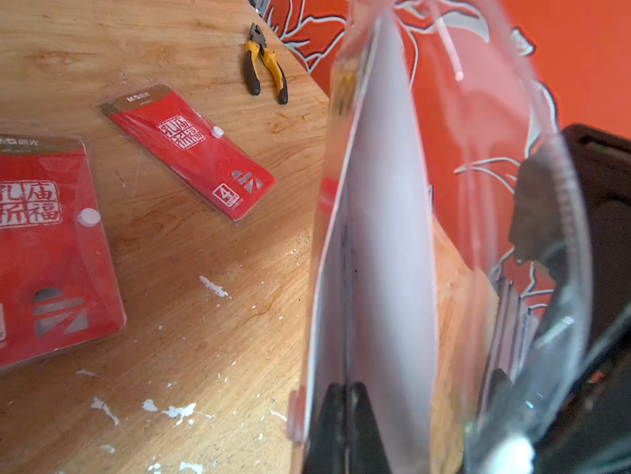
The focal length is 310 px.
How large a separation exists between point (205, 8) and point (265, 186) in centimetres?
33.8

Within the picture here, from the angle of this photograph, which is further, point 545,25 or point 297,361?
point 545,25

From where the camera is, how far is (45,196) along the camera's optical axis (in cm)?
24.5

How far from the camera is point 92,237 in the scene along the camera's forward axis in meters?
0.247

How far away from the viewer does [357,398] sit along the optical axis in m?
0.085

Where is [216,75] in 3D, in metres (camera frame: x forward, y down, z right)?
(0.428, -0.207, -0.133)

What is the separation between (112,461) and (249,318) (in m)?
0.119

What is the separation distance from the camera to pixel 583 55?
385mm

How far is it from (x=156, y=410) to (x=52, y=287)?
0.101 meters

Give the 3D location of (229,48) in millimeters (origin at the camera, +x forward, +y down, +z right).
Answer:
(473, -268, -128)

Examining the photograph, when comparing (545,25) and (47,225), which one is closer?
(47,225)

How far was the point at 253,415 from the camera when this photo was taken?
24.9 cm

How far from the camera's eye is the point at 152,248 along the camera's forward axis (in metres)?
0.274

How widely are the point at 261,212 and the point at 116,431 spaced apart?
0.210 meters

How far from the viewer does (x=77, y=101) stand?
307 mm

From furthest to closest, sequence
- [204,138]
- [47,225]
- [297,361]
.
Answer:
[204,138] > [297,361] > [47,225]

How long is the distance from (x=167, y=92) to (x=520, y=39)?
49.0cm

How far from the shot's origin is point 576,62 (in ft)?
1.286

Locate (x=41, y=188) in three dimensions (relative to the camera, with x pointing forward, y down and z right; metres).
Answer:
(0.247, -0.034, -0.198)

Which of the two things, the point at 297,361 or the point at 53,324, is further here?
the point at 297,361

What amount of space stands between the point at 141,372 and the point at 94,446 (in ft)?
0.136

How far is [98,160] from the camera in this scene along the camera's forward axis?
289mm

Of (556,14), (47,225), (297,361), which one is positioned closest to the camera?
(47,225)
